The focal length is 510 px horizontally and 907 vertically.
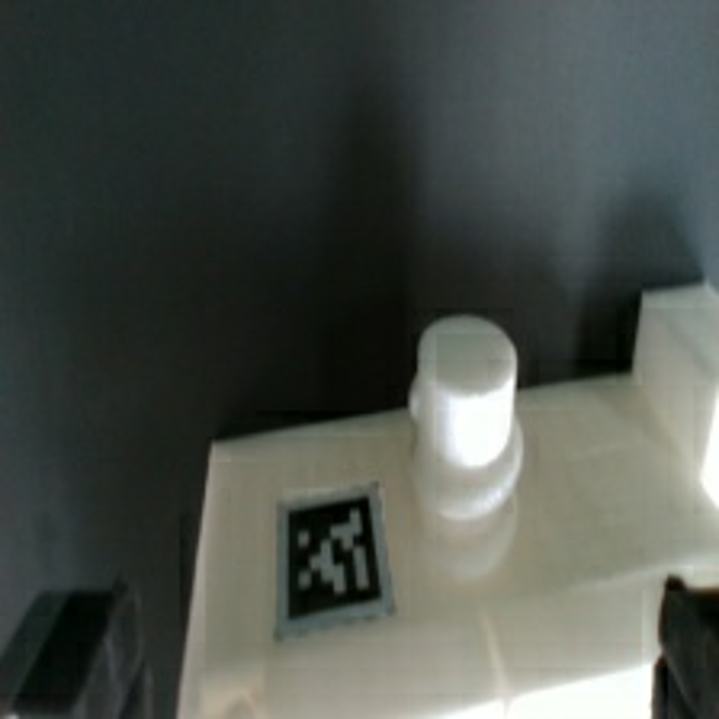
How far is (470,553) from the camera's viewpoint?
10.8 centimetres

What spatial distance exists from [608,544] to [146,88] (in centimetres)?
11.7

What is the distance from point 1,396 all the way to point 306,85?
8.7cm

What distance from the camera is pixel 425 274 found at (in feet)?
0.435

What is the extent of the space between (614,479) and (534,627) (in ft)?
0.125

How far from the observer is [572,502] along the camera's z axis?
0.120 m

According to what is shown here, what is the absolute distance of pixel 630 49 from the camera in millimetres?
124

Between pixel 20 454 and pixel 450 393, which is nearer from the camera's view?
pixel 450 393

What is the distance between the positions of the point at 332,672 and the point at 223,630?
0.024m

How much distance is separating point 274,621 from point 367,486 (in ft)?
0.101

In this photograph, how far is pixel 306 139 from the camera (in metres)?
0.119

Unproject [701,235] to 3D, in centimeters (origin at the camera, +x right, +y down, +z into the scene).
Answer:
(9.3, -1.8, 14.1)

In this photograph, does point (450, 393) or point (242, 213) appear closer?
point (450, 393)

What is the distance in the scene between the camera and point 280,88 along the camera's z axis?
0.378 ft

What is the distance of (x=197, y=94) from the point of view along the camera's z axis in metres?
0.113

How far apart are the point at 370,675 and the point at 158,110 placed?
0.268 feet

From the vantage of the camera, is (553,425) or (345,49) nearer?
(345,49)

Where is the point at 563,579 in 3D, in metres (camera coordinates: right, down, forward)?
(0.042, 0.027, 0.108)

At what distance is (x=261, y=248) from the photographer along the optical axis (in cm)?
12.5

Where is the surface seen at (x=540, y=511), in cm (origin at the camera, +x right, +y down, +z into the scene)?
(4.1, 2.1, 11.9)

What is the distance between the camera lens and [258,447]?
0.445ft
